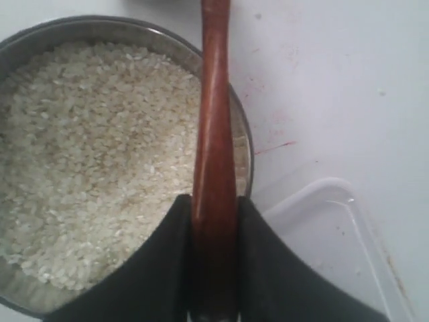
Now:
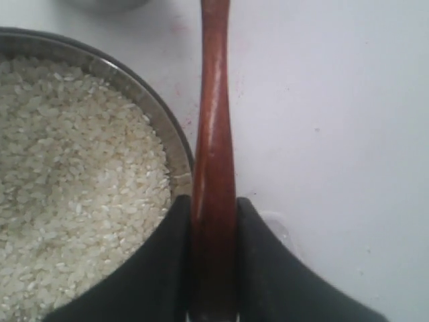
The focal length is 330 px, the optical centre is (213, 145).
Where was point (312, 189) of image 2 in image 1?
[377, 155]
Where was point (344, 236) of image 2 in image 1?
[418, 203]
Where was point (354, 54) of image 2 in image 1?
[416, 14]
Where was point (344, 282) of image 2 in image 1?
[420, 250]
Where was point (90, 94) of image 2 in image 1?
[155, 69]
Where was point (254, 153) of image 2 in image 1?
[312, 121]
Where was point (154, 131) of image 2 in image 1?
hidden
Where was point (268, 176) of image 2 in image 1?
[328, 142]
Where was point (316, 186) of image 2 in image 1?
[382, 152]
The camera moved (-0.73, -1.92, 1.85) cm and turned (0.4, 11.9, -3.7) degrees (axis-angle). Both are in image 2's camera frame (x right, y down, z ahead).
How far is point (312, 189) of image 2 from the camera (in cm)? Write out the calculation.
Same point in image 1: (377, 155)
Lens distortion: small
Corrected for the turn = (377, 155) rotated by (-0.4, -11.9, 3.7) degrees = (298, 164)
Shift in y = 164 - 189 = -25 px
Pixels from centre = 164 - 145 = 19 px
Depth = (focal length * move down - pixels from centre * move ahead) / shift = (330 * (-1.92) - 19 * 1.85) / (-25) = (-633.6 - 35.15) / (-25) = -668.75 / (-25) = 26.8 cm
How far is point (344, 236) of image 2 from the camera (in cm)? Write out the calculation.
Same point in image 1: (418, 203)
Lens distortion: small
Corrected for the turn = (418, 203) rotated by (-0.4, -11.9, 3.7) degrees = (329, 210)
Shift in y = 210 - 236 = -26 px
Pixels from centre = 210 - 145 = 65 px
Depth = (focal length * move down - pixels from centre * move ahead) / shift = (330 * (-1.92) - 65 * 1.85) / (-26) = (-633.6 - 120.25) / (-26) = -753.85 / (-26) = 29.0 cm
